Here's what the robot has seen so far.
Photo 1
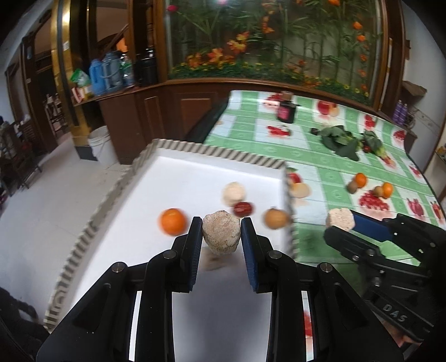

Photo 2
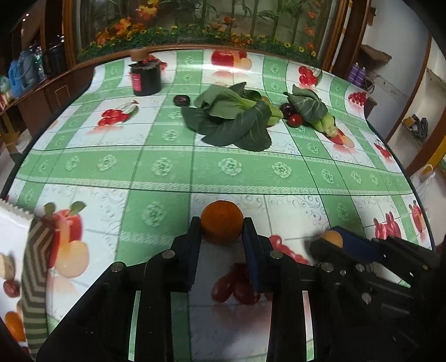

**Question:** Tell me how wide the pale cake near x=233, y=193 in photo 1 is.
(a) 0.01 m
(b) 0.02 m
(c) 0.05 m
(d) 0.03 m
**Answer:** (d) 0.03 m

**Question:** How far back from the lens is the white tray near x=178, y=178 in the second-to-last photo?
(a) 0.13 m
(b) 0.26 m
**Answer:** (b) 0.26 m

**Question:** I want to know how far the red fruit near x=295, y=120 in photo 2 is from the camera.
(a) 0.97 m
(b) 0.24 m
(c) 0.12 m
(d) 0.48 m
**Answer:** (b) 0.24 m

